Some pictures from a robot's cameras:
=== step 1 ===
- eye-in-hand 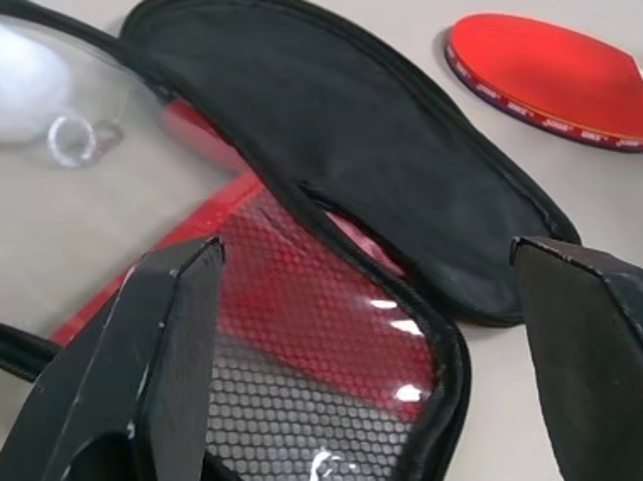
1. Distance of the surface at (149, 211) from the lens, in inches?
10.4
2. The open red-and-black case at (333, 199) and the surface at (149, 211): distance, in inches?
3.0
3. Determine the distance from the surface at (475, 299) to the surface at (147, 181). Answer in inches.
5.6
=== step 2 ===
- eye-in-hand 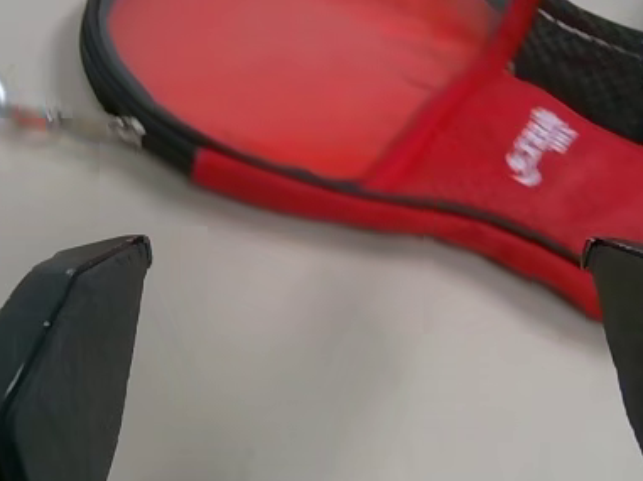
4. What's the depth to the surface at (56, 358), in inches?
2.7
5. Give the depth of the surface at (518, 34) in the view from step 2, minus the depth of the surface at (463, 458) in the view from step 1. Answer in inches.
1.7
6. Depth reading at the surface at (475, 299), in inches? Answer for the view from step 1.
10.5
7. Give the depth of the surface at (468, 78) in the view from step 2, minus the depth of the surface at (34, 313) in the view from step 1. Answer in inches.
1.3
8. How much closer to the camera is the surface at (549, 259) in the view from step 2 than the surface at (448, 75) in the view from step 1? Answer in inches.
8.8
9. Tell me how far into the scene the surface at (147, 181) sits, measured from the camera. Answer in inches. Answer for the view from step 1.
10.9
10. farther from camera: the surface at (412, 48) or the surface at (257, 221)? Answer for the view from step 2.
surface at (412, 48)
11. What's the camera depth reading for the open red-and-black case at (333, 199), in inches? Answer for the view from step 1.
11.3
